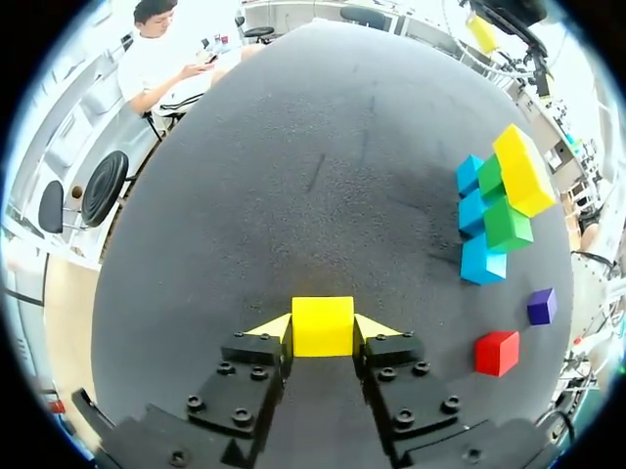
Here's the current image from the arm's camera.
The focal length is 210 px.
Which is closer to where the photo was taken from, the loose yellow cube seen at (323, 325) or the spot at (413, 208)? the loose yellow cube seen at (323, 325)
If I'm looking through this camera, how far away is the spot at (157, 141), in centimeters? around 96.8 cm
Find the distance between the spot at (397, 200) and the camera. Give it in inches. around 6.1 in
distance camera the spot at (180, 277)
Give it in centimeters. around 12.4 cm
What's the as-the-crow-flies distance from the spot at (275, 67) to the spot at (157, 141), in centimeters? around 138.6 cm
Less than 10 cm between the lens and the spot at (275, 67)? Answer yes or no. no
